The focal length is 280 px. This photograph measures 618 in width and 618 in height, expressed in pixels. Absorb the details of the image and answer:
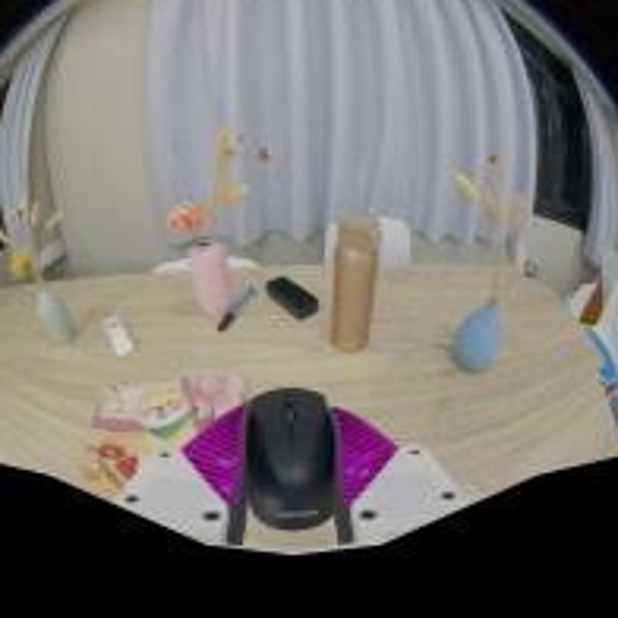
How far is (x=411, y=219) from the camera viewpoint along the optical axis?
1057 mm

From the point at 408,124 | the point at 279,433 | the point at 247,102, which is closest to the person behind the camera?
the point at 279,433

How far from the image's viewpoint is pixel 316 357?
17.46 inches

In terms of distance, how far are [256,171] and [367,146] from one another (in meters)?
0.422

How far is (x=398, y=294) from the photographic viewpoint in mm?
598

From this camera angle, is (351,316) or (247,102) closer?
(351,316)

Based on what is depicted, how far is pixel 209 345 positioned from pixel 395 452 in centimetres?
41.9

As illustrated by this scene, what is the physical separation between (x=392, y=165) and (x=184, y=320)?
2.879ft

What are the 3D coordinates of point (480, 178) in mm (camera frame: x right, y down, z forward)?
(708, -524, 861)

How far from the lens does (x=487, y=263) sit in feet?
3.981

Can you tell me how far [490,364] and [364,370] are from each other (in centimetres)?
24.6

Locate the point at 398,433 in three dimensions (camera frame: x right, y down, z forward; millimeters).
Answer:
(121, 165, 327)

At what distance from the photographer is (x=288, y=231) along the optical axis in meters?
1.017

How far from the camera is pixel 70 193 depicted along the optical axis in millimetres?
821

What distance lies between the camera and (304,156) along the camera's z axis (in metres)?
0.804

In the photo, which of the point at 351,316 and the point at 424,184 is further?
the point at 424,184

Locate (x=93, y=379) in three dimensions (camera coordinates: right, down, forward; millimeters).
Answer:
(-383, 130, 367)

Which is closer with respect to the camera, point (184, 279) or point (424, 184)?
point (184, 279)

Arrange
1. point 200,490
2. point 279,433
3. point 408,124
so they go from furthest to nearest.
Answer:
point 408,124 > point 279,433 > point 200,490

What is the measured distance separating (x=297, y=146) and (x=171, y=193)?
0.493 meters

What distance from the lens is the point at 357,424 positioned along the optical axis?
12.6 centimetres

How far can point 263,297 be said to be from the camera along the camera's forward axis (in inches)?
22.88

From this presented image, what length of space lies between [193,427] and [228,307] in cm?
25.3
